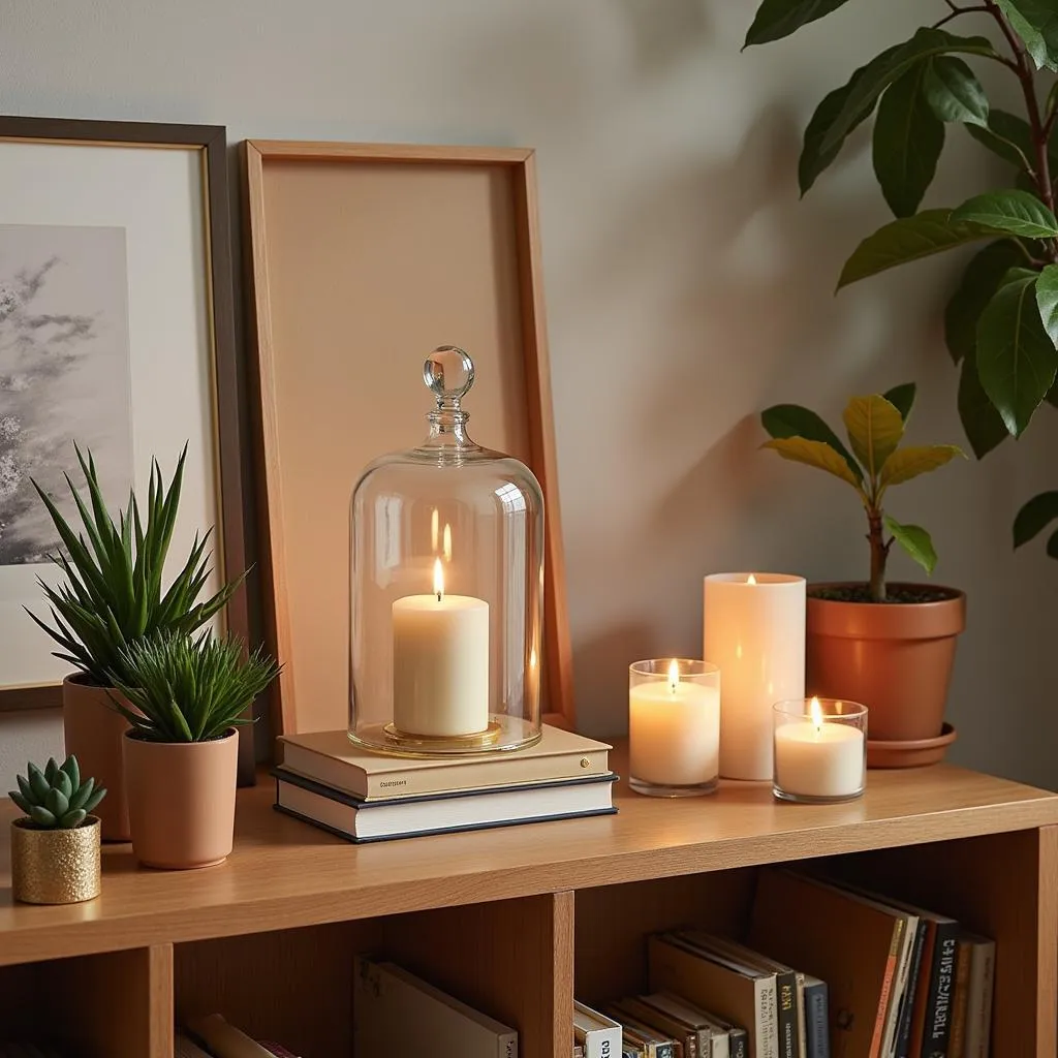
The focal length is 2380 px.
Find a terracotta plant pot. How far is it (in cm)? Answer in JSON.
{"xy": [887, 658], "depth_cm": 186.0}
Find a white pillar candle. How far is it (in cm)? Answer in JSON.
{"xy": [753, 660], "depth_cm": 182.3}
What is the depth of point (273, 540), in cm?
178.1
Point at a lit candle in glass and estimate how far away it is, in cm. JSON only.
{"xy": [441, 662], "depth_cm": 166.7}
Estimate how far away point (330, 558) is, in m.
1.82
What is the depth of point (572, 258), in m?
1.92
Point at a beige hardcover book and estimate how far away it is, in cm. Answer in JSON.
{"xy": [439, 772], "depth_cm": 163.5}
